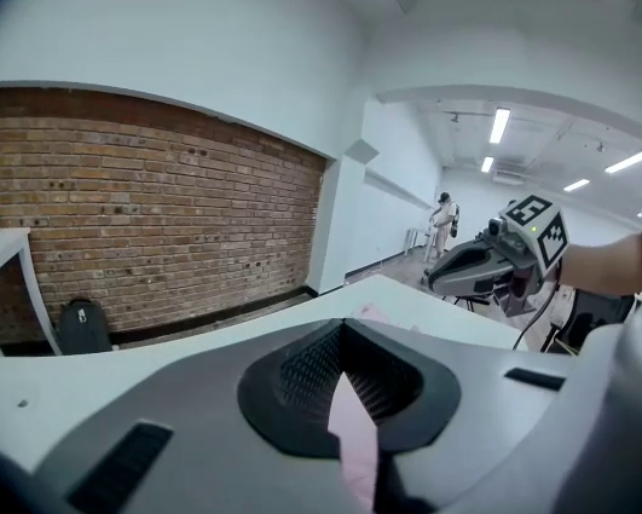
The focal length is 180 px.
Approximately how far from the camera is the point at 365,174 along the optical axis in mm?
2153

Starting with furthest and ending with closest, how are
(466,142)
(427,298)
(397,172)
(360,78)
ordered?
(466,142) → (397,172) → (360,78) → (427,298)

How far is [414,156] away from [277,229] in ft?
10.001

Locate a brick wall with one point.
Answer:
[134,218]

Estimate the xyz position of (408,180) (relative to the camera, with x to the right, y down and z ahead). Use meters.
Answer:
(1.620, -1.407, 2.976)

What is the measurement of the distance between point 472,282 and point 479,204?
6.722 metres

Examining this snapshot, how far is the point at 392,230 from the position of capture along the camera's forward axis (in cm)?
337.1

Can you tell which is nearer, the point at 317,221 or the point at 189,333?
the point at 189,333

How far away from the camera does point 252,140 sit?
1.061 m

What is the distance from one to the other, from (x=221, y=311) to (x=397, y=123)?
313.3 centimetres

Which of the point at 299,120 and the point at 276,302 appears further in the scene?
the point at 276,302

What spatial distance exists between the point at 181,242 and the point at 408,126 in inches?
135.22

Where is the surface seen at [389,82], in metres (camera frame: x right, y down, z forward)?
(0.584, -1.533, 1.112)

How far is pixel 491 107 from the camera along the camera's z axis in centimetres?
160.0

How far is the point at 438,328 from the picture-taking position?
43.9cm

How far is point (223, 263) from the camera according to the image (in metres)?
1.245

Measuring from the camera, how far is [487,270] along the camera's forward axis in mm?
165

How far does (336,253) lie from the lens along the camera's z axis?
186.8 centimetres
